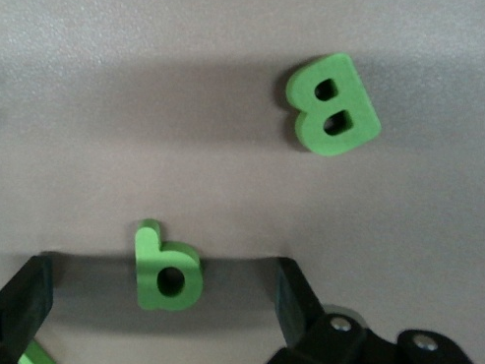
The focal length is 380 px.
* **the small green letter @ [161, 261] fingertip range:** 3 centimeters
